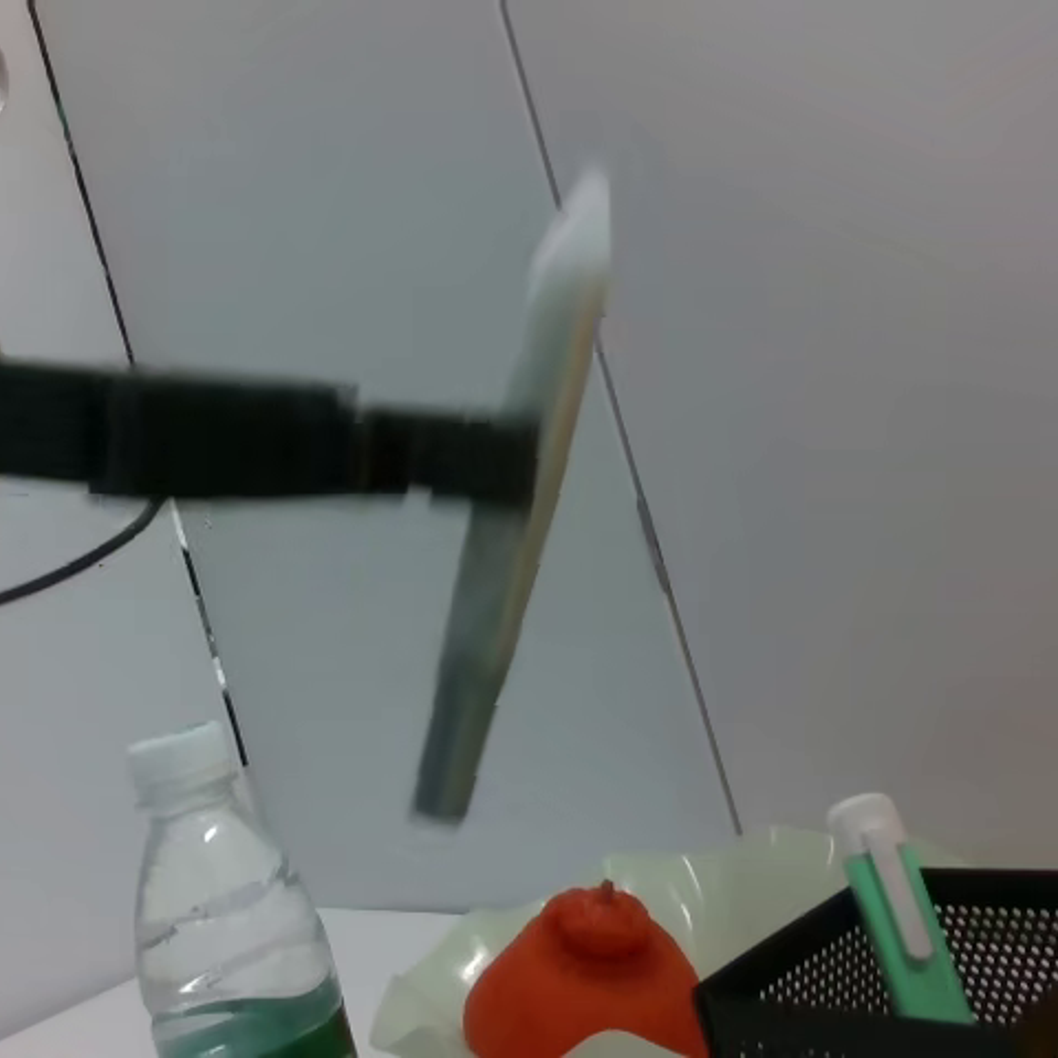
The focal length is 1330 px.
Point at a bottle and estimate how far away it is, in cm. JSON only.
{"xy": [236, 975], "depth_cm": 40.8}
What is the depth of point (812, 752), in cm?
60.5
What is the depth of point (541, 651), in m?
0.718
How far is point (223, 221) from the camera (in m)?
0.854
